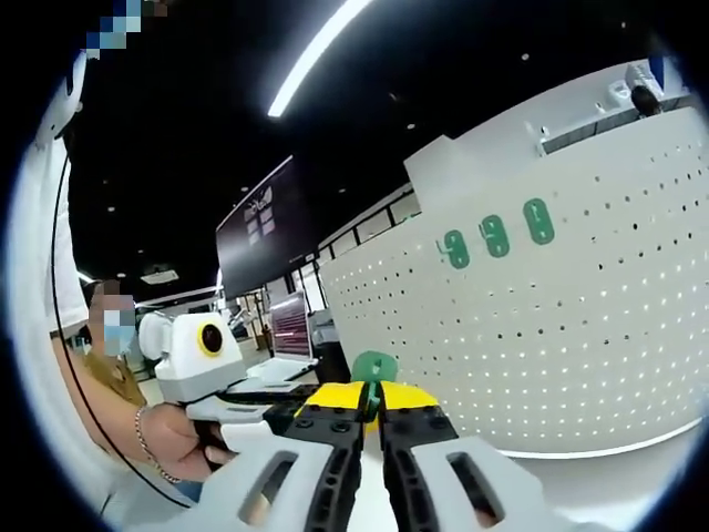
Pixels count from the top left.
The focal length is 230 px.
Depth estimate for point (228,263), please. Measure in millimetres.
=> 887 mm.
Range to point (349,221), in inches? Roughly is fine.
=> 186 in.
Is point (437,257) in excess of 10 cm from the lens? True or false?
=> True.
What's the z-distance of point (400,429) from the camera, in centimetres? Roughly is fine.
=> 6 cm.
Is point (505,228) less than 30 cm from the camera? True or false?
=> True.
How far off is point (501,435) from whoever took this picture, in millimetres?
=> 231 mm.
